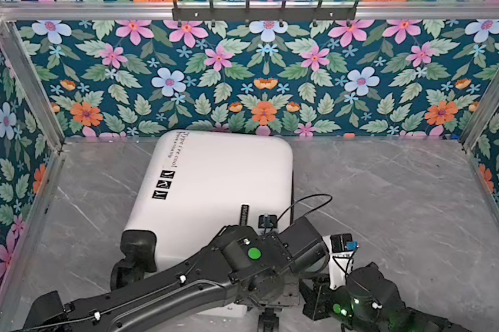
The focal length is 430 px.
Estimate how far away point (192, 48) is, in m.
1.037
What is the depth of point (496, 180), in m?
1.141
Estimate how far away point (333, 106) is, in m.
1.176
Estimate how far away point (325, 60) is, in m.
1.074
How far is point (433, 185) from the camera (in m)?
1.122
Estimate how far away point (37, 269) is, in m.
0.973
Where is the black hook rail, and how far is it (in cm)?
(212, 15), 93.5 cm
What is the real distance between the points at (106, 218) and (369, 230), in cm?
64.0
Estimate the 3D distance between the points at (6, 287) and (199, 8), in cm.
77.2
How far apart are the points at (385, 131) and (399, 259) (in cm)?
41.2
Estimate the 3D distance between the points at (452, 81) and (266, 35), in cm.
50.4
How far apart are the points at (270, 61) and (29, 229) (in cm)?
74.1
